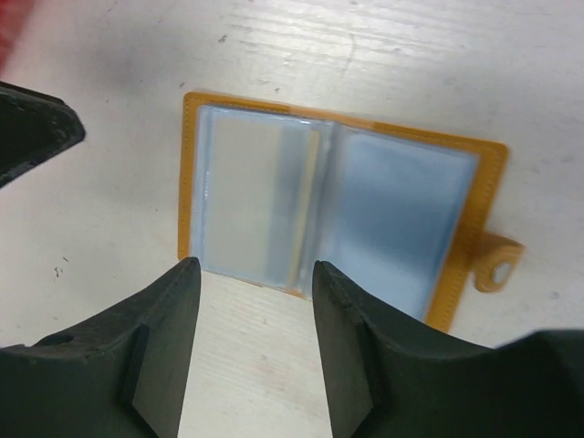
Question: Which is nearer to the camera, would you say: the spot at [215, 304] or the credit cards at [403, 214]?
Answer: the credit cards at [403, 214]

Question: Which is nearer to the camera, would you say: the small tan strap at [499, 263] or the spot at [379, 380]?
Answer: the spot at [379, 380]

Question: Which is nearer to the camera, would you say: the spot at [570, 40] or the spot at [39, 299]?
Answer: the spot at [570, 40]

